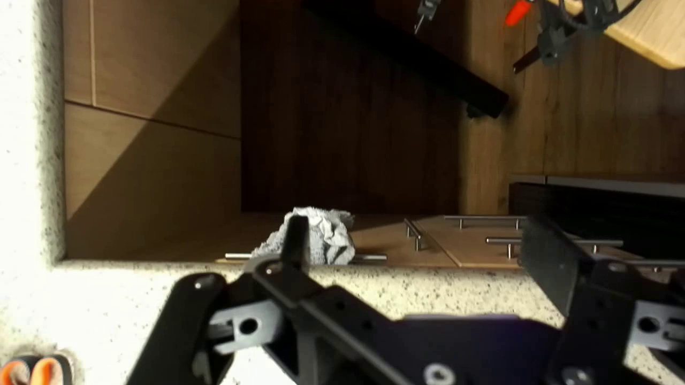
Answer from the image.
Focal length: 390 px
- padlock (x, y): no padlock in view
